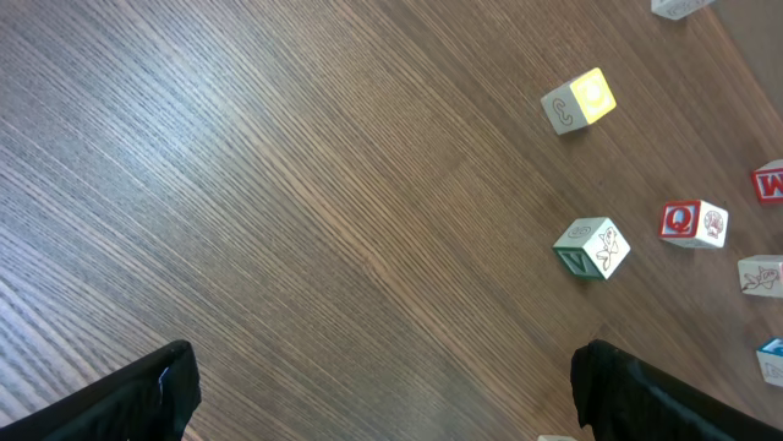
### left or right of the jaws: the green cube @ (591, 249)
Right

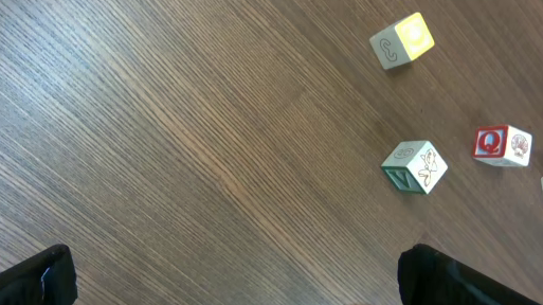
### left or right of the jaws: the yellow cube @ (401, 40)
Right

